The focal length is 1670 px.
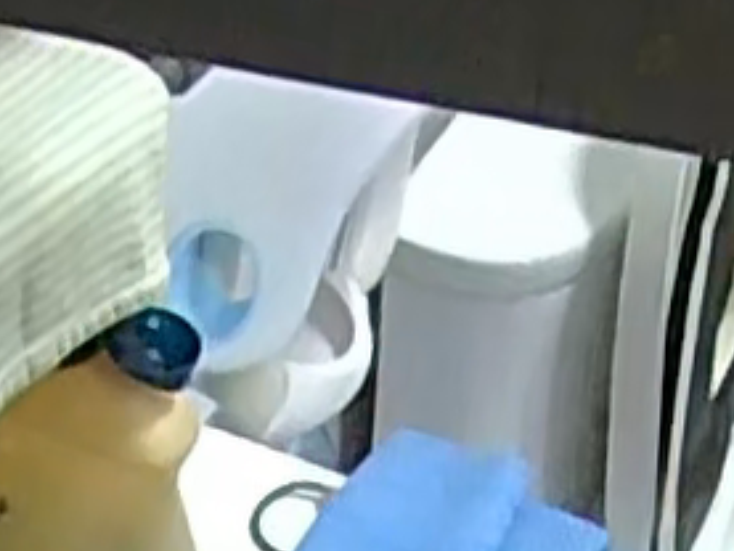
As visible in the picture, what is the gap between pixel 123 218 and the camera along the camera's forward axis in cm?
50.5

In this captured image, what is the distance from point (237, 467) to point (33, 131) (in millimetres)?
308

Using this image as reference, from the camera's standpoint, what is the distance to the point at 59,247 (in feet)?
1.567

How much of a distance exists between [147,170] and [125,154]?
16 mm

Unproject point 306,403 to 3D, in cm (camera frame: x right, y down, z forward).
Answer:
(-3.3, 6.9, 90.1)

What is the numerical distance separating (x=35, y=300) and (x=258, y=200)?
23.1 centimetres

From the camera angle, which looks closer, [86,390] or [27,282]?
[27,282]

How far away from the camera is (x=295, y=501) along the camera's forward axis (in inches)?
28.49

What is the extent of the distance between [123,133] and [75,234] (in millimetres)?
34

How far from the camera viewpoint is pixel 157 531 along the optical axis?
563mm

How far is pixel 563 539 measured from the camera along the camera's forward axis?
0.691 meters

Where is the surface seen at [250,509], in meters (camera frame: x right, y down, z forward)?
(-0.053, 0.107, 0.761)

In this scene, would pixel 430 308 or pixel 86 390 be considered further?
pixel 430 308

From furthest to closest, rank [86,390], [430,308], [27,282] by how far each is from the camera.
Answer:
[430,308] > [86,390] > [27,282]

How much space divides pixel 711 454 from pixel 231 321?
0.653 meters

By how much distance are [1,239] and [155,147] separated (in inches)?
2.73

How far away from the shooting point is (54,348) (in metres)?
0.490

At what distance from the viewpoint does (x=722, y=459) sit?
1326 mm

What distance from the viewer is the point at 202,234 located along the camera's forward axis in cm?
73.2

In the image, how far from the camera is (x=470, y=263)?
1.032 meters

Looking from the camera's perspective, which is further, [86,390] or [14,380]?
[86,390]

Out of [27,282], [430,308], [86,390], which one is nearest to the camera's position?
[27,282]

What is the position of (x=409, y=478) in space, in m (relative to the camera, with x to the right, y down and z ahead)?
(0.017, 0.085, 0.707)
